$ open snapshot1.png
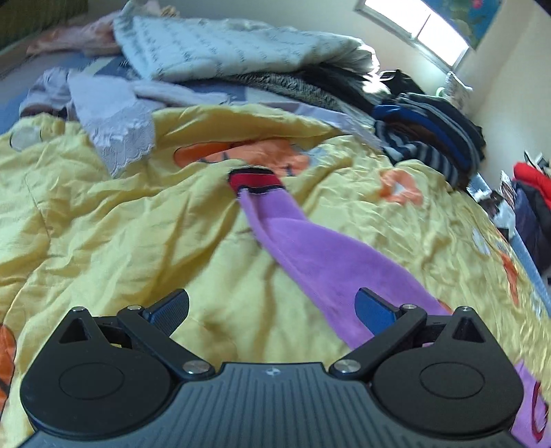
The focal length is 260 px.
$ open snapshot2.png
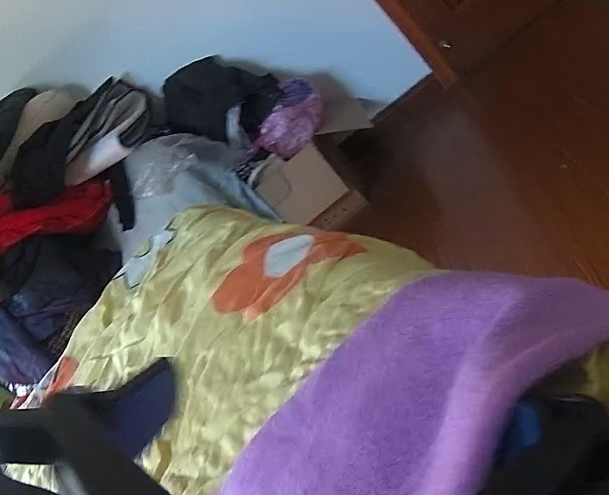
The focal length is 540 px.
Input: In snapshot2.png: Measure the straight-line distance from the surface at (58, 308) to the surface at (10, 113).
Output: Best guess: 27.1 in.
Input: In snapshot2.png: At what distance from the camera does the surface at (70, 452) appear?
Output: 2.8 in, roughly.
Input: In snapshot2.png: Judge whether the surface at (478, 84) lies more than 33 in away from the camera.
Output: Yes.
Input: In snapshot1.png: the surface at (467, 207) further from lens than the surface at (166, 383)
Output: Yes.
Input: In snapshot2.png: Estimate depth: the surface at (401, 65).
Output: Close to 65.4 in.
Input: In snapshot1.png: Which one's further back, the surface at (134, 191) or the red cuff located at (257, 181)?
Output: It would be the red cuff located at (257, 181).
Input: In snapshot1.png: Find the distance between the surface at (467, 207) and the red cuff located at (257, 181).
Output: It comes to 19.2 in.
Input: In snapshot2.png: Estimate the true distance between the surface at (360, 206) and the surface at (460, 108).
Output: Looks like 16.5 in.
